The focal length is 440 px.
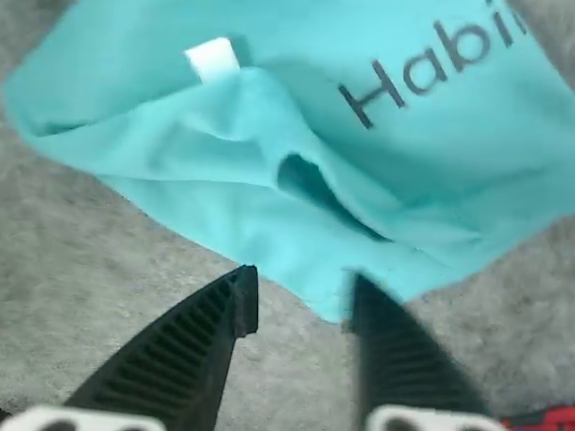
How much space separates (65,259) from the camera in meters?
0.214

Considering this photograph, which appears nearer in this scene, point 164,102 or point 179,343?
point 179,343

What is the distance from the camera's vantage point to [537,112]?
15.0cm

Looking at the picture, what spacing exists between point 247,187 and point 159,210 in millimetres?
35

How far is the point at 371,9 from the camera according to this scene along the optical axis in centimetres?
14.0

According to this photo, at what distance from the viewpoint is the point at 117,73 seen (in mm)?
140

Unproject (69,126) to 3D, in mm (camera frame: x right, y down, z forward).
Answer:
(-71, -29, 146)

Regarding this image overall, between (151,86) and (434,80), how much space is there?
9.4cm

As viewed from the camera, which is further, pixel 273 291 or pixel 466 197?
pixel 273 291

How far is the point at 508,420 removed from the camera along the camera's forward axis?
0.835ft

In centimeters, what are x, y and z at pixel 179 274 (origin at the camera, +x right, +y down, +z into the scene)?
(-5.2, 2.8, 21.6)

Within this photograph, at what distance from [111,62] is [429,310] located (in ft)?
0.586

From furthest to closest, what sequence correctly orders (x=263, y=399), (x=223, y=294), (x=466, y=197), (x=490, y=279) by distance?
(x=263, y=399)
(x=490, y=279)
(x=466, y=197)
(x=223, y=294)

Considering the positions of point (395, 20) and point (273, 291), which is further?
point (273, 291)

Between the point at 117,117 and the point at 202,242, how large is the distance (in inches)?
2.21

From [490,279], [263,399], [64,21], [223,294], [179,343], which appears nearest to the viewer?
[179,343]

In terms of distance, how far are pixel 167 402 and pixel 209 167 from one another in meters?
0.086

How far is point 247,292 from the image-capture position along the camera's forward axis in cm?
12.3

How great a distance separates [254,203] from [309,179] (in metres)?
0.023

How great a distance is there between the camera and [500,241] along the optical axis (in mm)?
170

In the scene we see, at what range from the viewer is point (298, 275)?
184 millimetres

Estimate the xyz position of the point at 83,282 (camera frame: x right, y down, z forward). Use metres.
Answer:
(-0.101, 0.033, 0.220)

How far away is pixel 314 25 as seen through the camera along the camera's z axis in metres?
0.141
